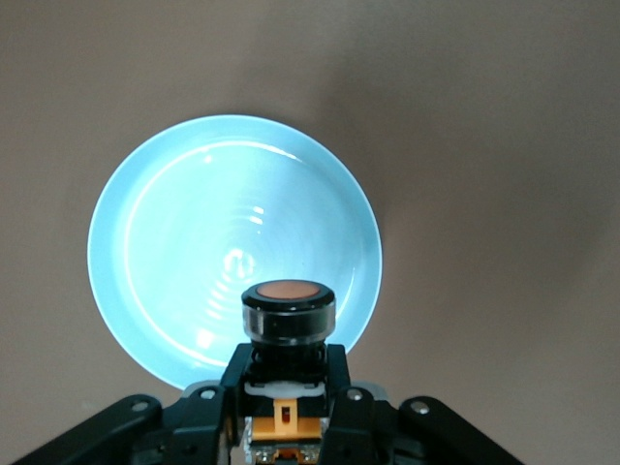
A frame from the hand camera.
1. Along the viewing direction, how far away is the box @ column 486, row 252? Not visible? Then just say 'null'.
null
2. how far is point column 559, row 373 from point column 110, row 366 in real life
They're about 32.9 cm apart.
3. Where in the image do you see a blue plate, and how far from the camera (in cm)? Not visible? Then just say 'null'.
column 175, row 242, 24.5 cm
